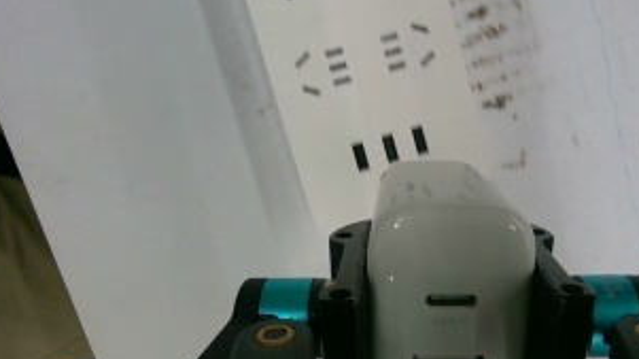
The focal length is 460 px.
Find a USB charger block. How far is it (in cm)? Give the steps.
Location: (448, 317)
Edges: (374, 300), (527, 314)
Size in pixels = √((527 − 374)² + (314 − 300)²) = 154 px
True size ≈ 2.8 cm
Depth = focal length × true size ÷ size in pixels = 460 × 2.8 ÷ 154 = 8.4 cm
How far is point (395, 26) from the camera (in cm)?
20.3
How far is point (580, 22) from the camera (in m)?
0.238
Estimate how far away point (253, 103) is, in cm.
22.9
